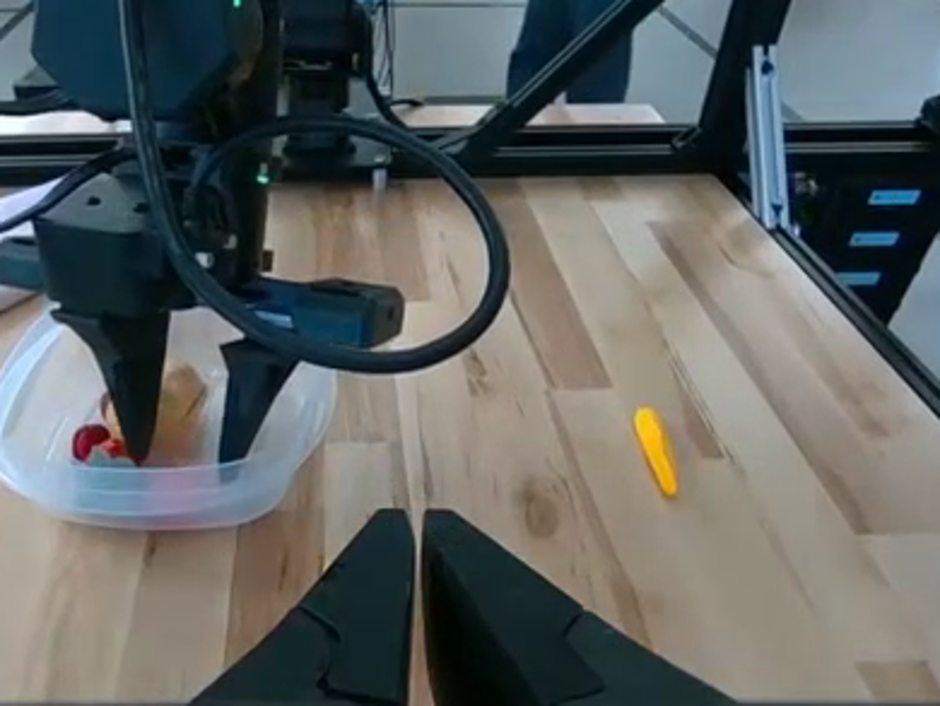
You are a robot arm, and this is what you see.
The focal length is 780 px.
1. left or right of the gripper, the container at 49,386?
left
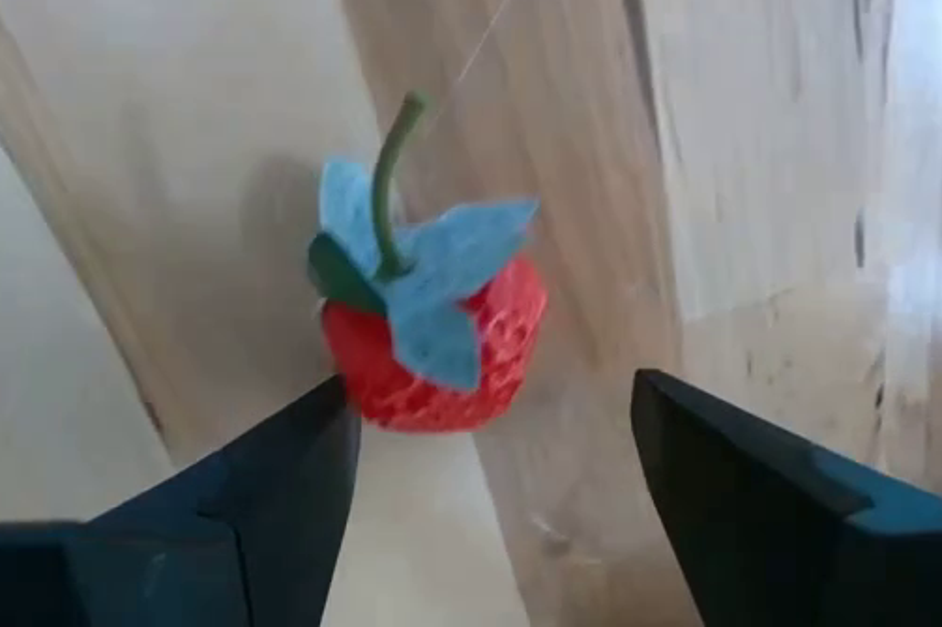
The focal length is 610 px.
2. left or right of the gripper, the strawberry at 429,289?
left
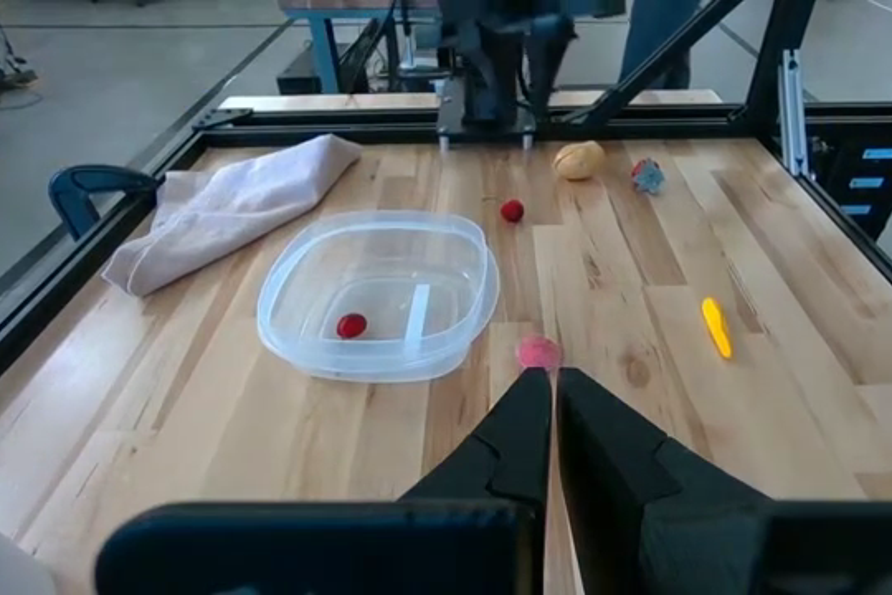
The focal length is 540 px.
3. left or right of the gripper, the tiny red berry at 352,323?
left
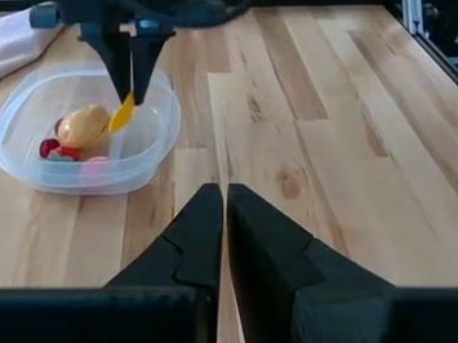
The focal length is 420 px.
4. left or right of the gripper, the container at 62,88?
left
